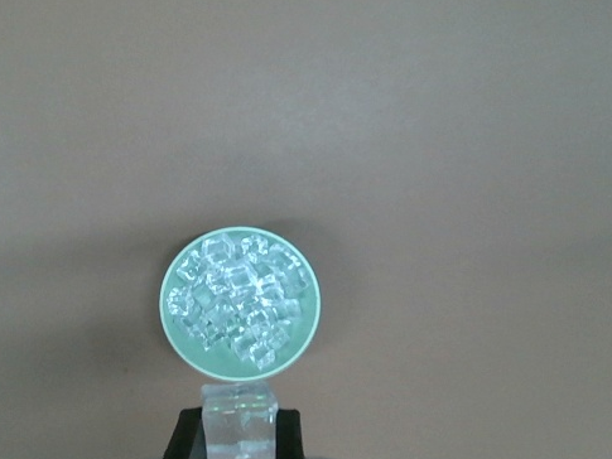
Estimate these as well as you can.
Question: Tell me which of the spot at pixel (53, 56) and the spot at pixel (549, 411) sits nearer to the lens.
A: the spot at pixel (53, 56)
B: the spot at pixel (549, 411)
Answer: A

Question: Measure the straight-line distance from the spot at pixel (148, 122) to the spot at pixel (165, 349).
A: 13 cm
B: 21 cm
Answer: B

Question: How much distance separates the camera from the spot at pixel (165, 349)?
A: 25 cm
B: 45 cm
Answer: B

